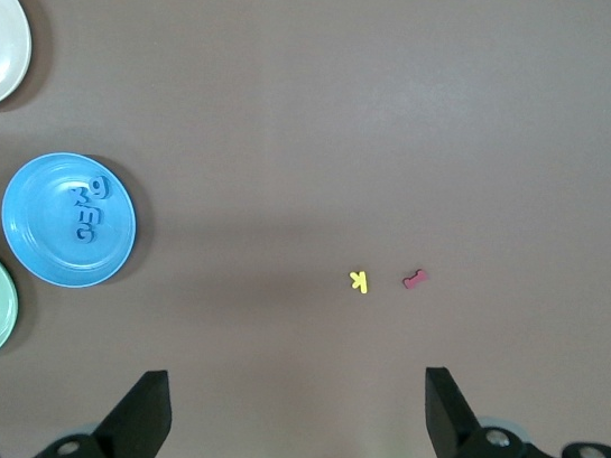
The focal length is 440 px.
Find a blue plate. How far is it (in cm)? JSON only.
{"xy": [44, 245], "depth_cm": 64.3}
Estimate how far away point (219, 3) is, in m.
0.591
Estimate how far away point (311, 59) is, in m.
0.598
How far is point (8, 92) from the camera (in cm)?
60.2
